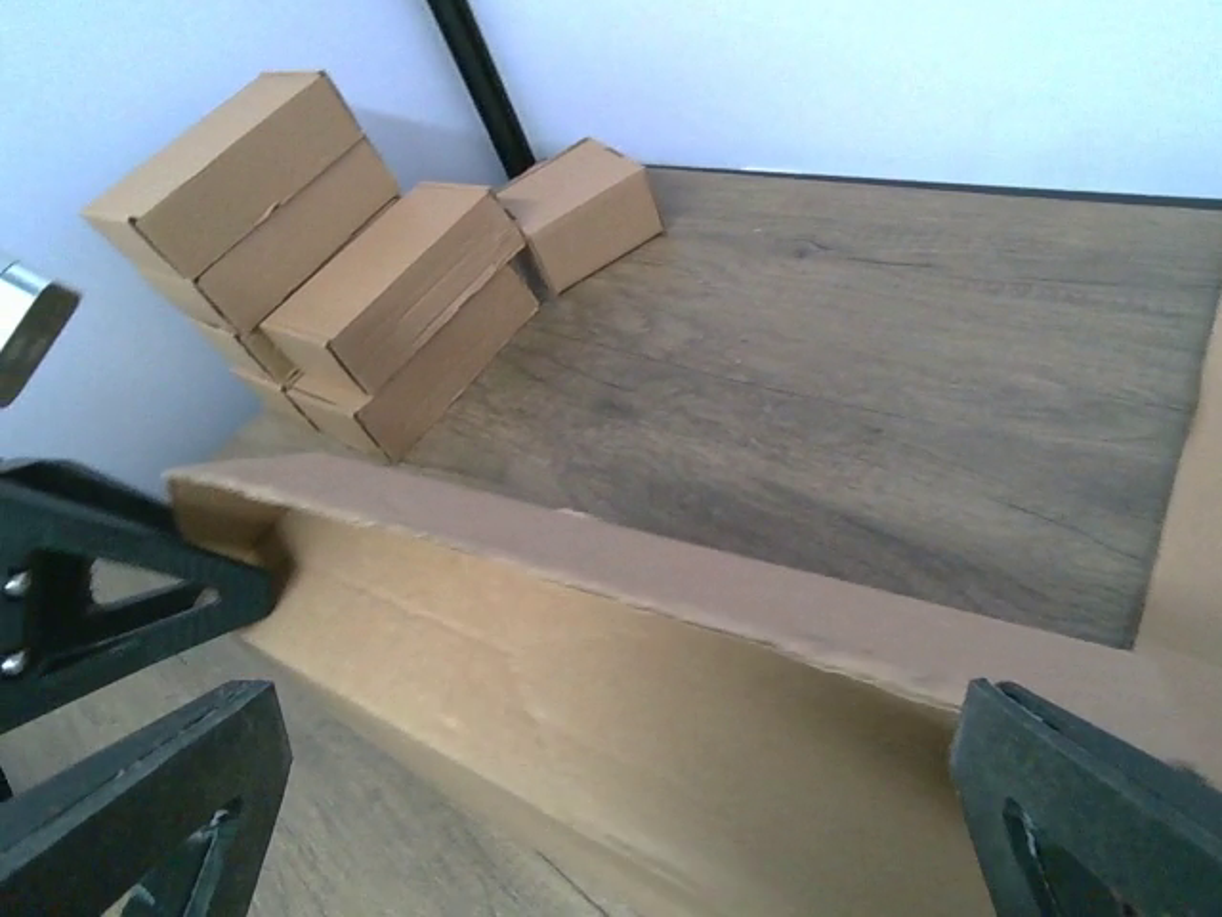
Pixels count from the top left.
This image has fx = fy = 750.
the paper box at pixel x=354, y=323 overall length:
195 millimetres.
point-to-point distance the pale cardboard at pixel x=252, y=352–the paper box at pixel x=354, y=323:
107 millimetres.
the pale cardboard at pixel x=252, y=352 depth from viewpoint:
562 millimetres.
